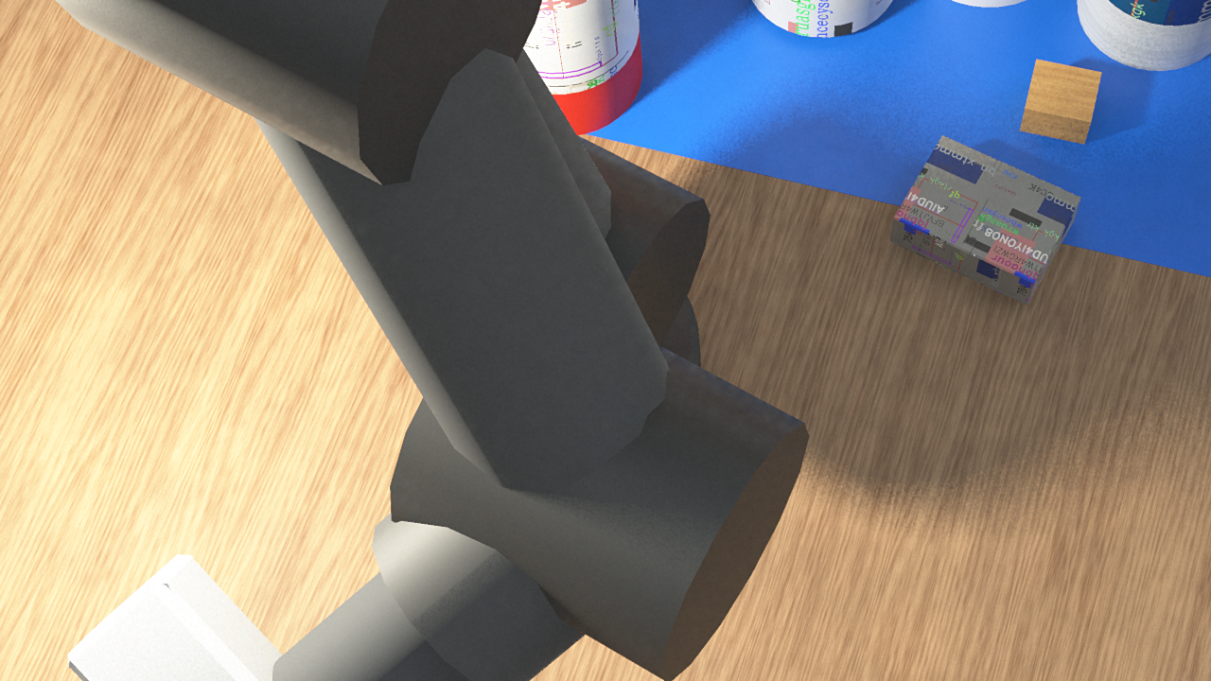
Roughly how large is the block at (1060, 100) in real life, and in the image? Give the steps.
True span ≈ 3.6 cm
Edges: (1052, 138), (1068, 65)
Span in pixels = √((1068 - 1052)² + (138 - 65)²) = 75 px
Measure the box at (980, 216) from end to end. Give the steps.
True span ≈ 7.4 cm
Edges: (913, 185), (1056, 252)
Span in pixels = √((1056 - 913)² + (252 - 185)²) = 158 px
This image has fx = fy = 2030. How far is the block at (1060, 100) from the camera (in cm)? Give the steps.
Depth = focal length · true span / span in pixels = 2030 · 3.6 / 75 = 97.4 cm
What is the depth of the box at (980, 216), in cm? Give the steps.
Depth = focal length · true span / span in pixels = 2030 · 7.4 / 158 = 95.1 cm
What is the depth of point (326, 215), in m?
0.580
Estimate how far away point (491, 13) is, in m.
0.557
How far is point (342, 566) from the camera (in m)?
0.934
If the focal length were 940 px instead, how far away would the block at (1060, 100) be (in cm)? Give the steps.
Depth = focal length · true span / span in pixels = 940 · 3.6 / 75 = 45.1 cm
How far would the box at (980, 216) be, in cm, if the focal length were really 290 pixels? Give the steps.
Depth = focal length · true span / span in pixels = 290 · 7.4 / 158 = 13.6 cm
